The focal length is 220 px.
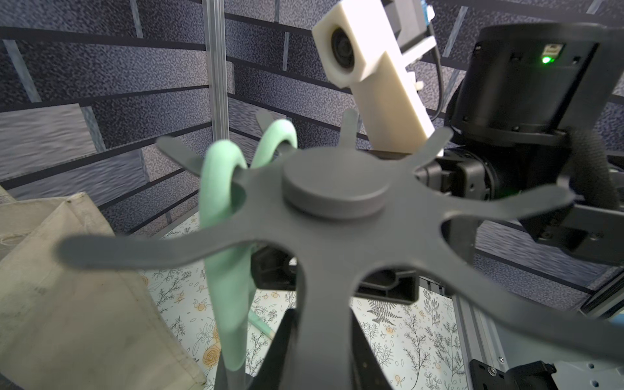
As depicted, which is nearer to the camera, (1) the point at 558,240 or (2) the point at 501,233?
(1) the point at 558,240

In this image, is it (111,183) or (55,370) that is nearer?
(55,370)

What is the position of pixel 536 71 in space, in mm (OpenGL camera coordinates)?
(127, 66, -125)

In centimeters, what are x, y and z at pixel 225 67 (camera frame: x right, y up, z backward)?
(-23.5, 30.7, -56.9)

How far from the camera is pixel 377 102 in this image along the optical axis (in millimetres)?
122

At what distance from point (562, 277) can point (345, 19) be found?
74.2 centimetres

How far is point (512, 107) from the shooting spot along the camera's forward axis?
0.14 m

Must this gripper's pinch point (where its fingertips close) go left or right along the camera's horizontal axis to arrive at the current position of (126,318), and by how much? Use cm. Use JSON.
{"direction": "left", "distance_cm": 19.5}

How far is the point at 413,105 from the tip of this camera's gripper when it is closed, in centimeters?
10.5

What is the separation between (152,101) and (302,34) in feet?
1.14

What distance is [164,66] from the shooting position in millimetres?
462

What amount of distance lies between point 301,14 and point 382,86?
0.46m

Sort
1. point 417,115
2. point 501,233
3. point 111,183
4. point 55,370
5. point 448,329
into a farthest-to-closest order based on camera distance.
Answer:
point 501,233
point 448,329
point 111,183
point 55,370
point 417,115

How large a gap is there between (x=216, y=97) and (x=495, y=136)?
0.63 metres

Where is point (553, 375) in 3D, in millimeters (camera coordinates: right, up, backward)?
(305, -219, -280)

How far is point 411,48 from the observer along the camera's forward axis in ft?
0.34

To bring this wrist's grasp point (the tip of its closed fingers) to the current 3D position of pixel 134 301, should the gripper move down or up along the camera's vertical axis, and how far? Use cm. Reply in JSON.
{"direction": "down", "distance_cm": 5.5}

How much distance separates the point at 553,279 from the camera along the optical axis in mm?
518

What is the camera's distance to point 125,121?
0.43m

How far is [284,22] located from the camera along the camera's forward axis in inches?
18.72

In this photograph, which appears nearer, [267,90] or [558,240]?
[558,240]

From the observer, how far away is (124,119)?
425mm

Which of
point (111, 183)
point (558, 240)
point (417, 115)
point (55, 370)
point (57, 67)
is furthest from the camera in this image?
point (111, 183)

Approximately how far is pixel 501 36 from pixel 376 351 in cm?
46.1

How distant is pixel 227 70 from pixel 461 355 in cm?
80.9

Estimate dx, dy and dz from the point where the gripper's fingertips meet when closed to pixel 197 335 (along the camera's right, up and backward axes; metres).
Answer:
(-0.205, -0.180, -0.285)

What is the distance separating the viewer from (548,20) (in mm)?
343
